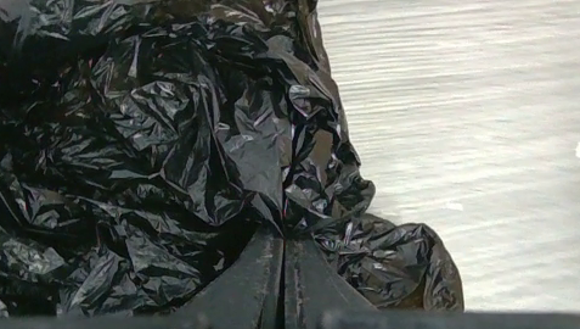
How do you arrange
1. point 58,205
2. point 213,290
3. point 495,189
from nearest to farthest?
point 213,290, point 58,205, point 495,189

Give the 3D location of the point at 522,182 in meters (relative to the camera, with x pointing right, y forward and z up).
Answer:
(0.118, 0.265, -0.009)

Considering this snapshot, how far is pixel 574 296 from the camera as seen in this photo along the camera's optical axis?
0.271 meters

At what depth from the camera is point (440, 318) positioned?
0.034 meters

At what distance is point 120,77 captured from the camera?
0.133 meters

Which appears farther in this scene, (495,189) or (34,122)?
(495,189)

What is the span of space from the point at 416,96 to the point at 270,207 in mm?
147

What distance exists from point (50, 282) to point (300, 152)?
69 millimetres

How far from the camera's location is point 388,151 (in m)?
0.249

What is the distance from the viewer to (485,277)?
0.260m

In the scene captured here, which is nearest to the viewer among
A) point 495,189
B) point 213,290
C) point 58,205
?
point 213,290

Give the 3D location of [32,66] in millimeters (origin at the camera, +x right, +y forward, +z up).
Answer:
(-64, 131, 24)

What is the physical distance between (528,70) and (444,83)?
0.048 m

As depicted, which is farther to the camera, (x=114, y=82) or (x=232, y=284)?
(x=114, y=82)

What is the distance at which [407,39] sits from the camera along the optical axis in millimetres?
252

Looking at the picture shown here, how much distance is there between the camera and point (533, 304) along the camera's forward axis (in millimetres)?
265

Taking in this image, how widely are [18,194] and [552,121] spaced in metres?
0.248

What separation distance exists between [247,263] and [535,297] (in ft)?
0.692

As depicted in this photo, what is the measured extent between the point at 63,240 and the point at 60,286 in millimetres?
11

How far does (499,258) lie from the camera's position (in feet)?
0.858

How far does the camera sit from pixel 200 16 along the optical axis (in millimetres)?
139

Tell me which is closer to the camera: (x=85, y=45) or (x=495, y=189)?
(x=85, y=45)

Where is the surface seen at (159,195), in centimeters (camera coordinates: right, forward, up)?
(-3.2, 13.1, -0.8)
